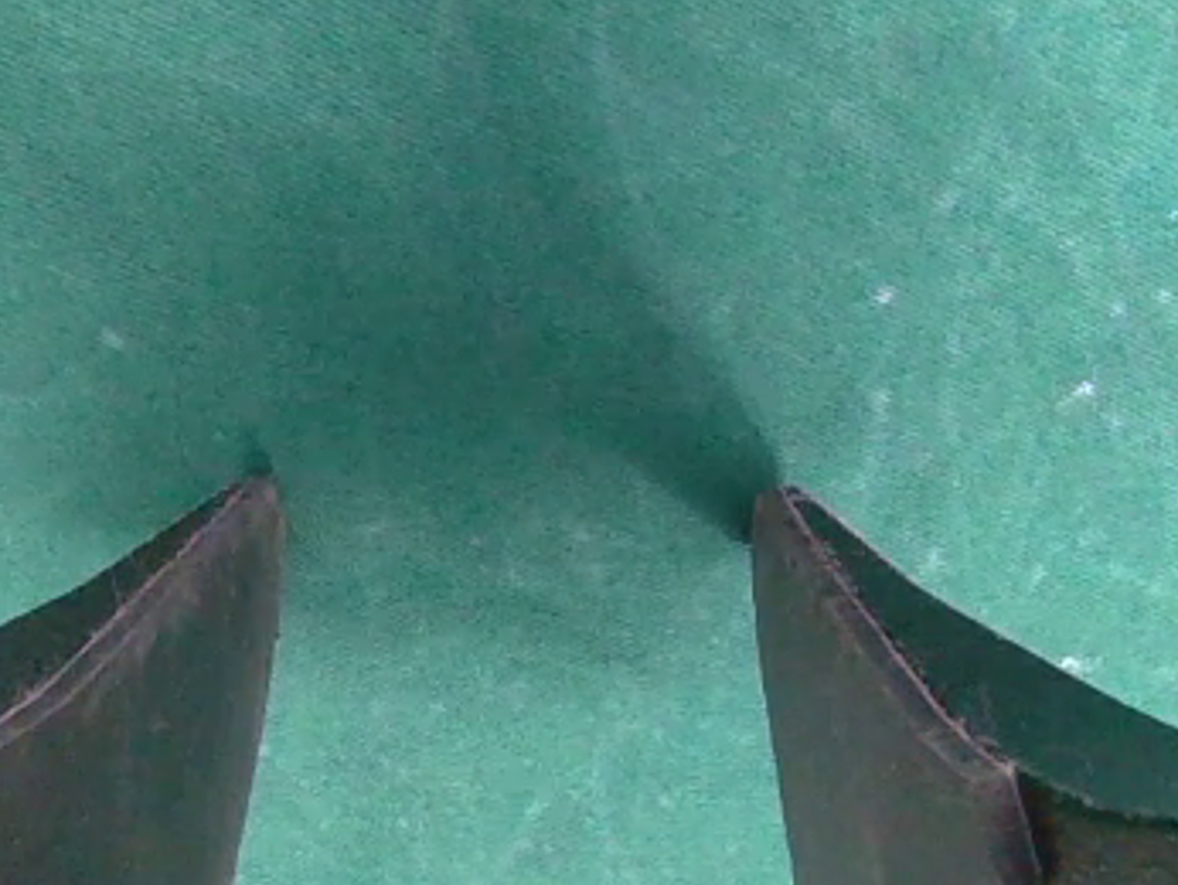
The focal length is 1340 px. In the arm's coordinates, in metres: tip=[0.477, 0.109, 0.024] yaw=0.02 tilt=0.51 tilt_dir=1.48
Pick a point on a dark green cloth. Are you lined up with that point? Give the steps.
Dark green cloth: pixel (508, 22)
Going straight down, the gripper lands at: (515, 483)
Offset right in the image ≈ 0.000 m
Offset up in the image ≈ 0.053 m
Image right, in the arm's axes = (cos(yaw), sin(yaw)) = (cos(0.02), sin(0.02)) = (1.000, 0.020)
Image up, in the arm's axes = (-sin(yaw), cos(yaw)) = (-0.020, 1.000)
Move = offset right × image right + offset up × image up = 0.000 × (1.000, 0.020) + 0.053 × (-0.020, 1.000) = (-0.001, 0.053) m
New position = tip + move = (0.477, 0.109) + (-0.001, 0.053) = (0.476, 0.162) m
Distance to move = √((-0.001)² + 0.053²) = 0.053 m
Lined up (within 0.02 m)? 0.053 ≥ 0.02, so no
